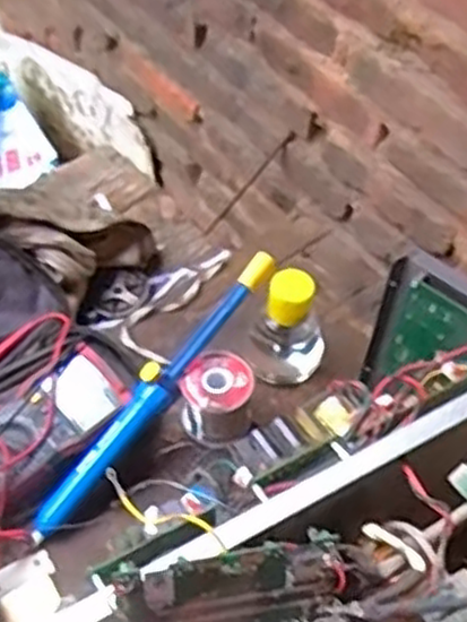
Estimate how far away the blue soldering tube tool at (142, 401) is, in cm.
71.0
